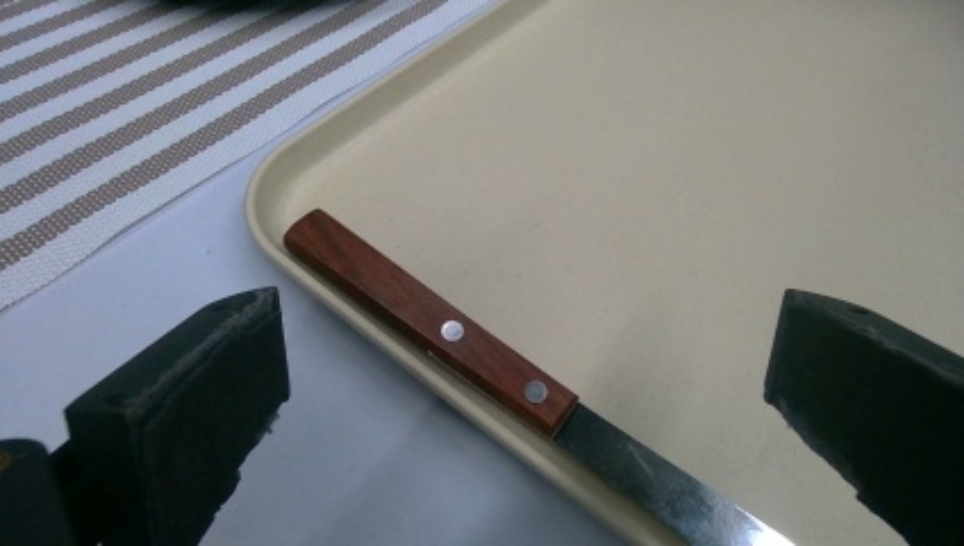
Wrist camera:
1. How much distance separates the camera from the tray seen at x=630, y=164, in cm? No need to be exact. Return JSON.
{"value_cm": 19}
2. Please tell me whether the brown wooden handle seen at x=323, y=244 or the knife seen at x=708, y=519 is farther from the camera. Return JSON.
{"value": "brown wooden handle"}
